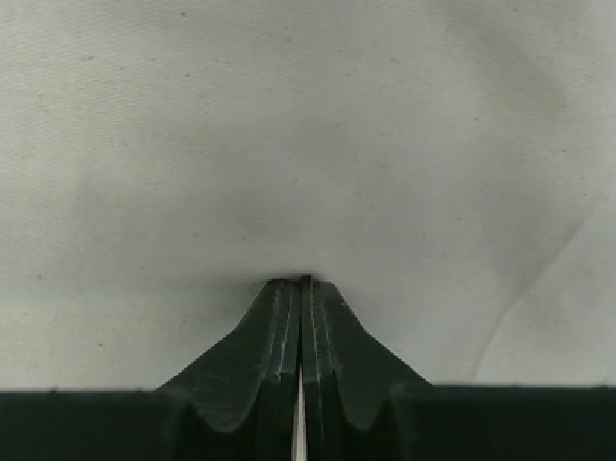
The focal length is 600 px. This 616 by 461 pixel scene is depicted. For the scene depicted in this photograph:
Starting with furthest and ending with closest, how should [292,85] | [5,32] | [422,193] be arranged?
[422,193]
[292,85]
[5,32]

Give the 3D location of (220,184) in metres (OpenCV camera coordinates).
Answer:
(-0.020, -0.011, 0.136)

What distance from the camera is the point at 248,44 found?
12.5cm

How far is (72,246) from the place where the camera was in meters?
0.131

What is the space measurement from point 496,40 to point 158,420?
13.2 cm

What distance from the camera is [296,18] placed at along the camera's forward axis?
0.413 feet

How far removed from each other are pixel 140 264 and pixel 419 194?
71mm

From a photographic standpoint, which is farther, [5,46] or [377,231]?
[377,231]

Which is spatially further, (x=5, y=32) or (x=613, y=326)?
(x=613, y=326)

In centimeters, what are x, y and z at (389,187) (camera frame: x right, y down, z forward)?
(2.0, -1.1, 14.8)

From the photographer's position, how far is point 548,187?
0.161 m

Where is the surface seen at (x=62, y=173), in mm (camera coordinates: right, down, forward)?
(-51, -12, 124)

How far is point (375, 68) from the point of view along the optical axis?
0.135 m

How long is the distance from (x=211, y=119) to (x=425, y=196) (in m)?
0.058

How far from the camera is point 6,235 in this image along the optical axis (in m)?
0.126

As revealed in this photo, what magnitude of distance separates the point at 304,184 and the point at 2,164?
0.065 metres

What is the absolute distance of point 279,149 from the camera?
13.7 centimetres

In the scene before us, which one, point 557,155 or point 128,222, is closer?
point 128,222

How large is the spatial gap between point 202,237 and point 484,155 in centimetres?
7.4

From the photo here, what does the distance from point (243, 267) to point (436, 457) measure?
0.119 m

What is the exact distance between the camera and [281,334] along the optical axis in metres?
0.105

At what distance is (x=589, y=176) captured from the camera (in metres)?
0.164

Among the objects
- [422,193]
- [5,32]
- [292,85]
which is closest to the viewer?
[5,32]
